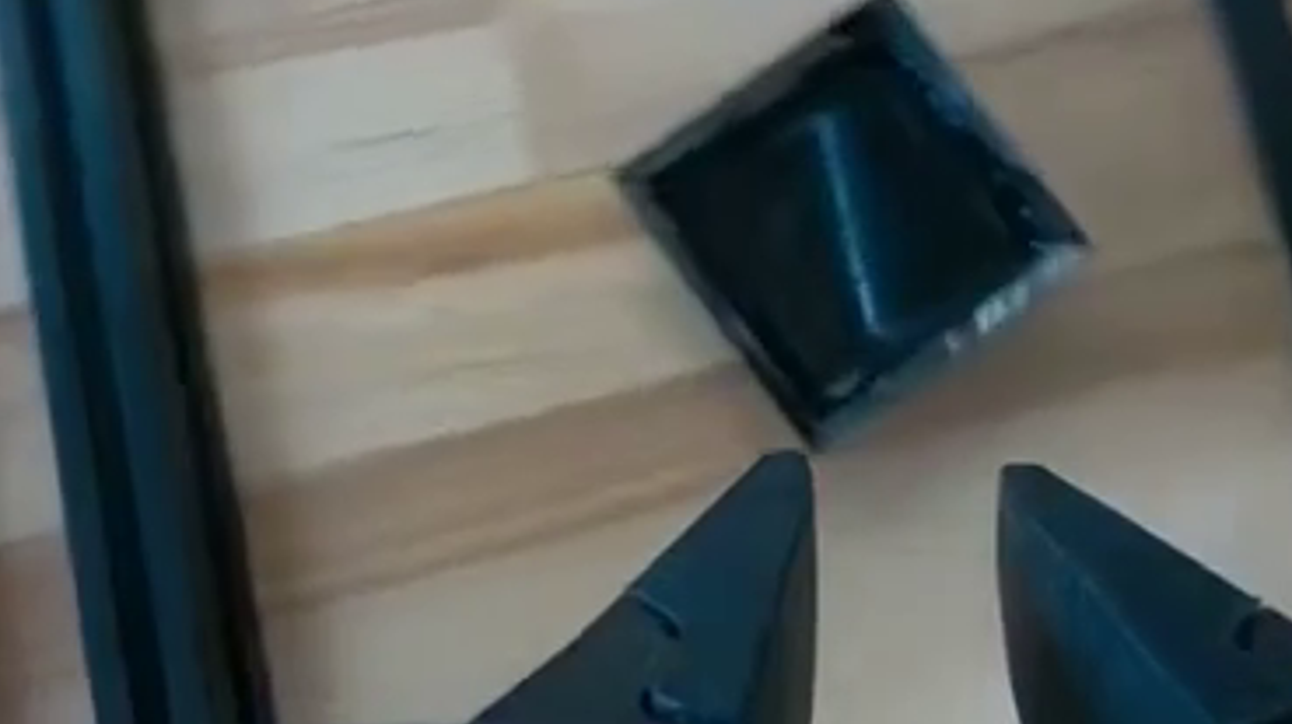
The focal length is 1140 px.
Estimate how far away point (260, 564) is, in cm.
21.1
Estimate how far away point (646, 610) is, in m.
0.074
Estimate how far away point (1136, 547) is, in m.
0.085
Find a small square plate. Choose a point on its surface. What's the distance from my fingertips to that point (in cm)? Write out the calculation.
Where the fingertips would meet: at (920, 509), depth ≈ 11.0 cm
Small square plate: at (859, 211), depth ≈ 21.3 cm
Forward = object depth - fingertip depth = 21.3 - 11.0 = 10.3 cm
Right of the fingertips ≈ -0.2 cm
Down from the fingertips ≈ -3.8 cm
Total distance = √(forward² + right² + down²) = √(10.3² + (-0.2)² + (-3.8)²) = 11.0 cm
